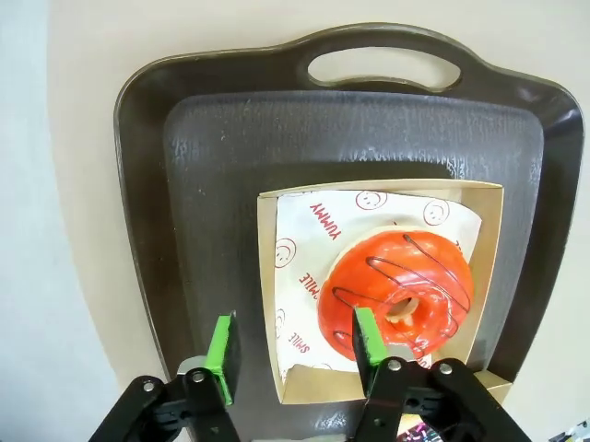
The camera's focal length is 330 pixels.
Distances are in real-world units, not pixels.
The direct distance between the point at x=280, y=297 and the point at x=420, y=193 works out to 3.7 inches.
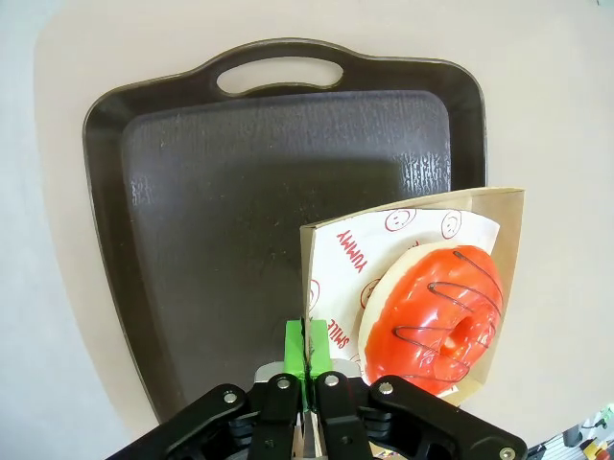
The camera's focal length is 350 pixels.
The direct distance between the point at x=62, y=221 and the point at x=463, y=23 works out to 14.4 inches.
